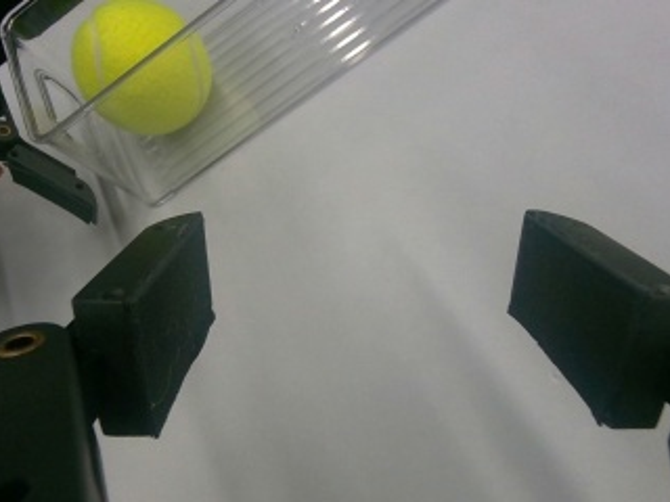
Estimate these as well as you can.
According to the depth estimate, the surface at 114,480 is 20.5 centimetres from the camera.
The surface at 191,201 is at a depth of 24.8 centimetres.
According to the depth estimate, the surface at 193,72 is 23.3 centimetres from the camera.
